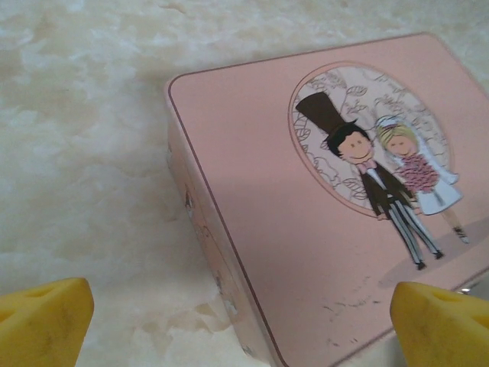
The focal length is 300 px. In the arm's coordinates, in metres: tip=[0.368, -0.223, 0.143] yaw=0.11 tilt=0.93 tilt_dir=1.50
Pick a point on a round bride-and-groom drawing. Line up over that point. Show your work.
Round bride-and-groom drawing: pixel (376, 147)
Where the gripper would land: (197, 316)
Offset right in the picture ≈ 0.097 m
Offset up in the picture ≈ 0.096 m
Picture right, in the arm's axes = (cos(yaw), sin(yaw)) = (cos(0.11), sin(0.11)) = (0.994, 0.110)
Picture up, in the arm's axes = (-sin(yaw), cos(yaw)) = (-0.110, 0.994)
Move = offset right × picture right + offset up × picture up = 0.097 × (0.994, 0.110) + 0.096 × (-0.110, 0.994) = (0.086, 0.106) m
Goal = tip + move = (0.368, -0.223) + (0.086, 0.106) = (0.454, -0.117) m
Length of the move = √(0.086² + 0.106²) = 0.136 m
Already lined up (within 0.02 m)? 0.136 ≥ 0.02, so no
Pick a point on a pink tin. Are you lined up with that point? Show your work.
Pink tin: pixel (330, 170)
Where the gripper would land: (197, 316)
Offset right in the picture ≈ 0.063 m
Offset up in the picture ≈ 0.076 m
Picture right, in the arm's axes = (cos(yaw), sin(yaw)) = (cos(0.11), sin(0.11)) = (0.994, 0.110)
Picture up, in the arm's axes = (-sin(yaw), cos(yaw)) = (-0.110, 0.994)
Move = offset right × picture right + offset up × picture up = 0.063 × (0.994, 0.110) + 0.076 × (-0.110, 0.994) = (0.054, 0.082) m
Goal = tip + move = (0.368, -0.223) + (0.054, 0.082) = (0.422, -0.141) m
Length of the move = √(0.054² + 0.082²) = 0.098 m
Lined up (within 0.02 m)? 0.098 ≥ 0.02, so no
